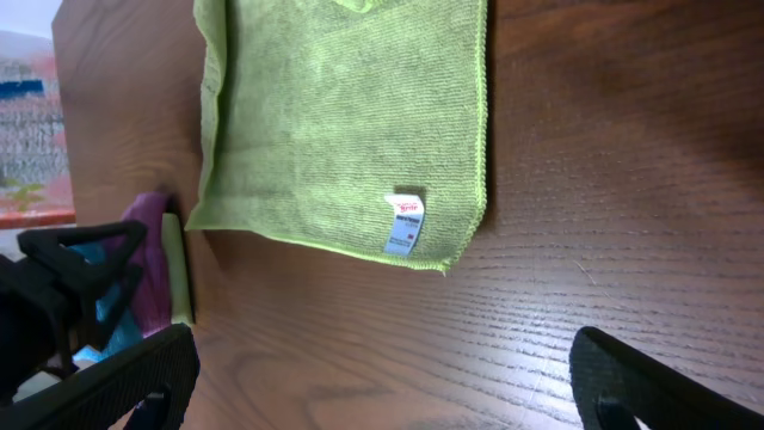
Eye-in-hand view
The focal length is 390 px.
What is the Euclidean distance from the gripper fingertips to the purple cloth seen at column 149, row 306 in cm?
Roughly 38.8 cm

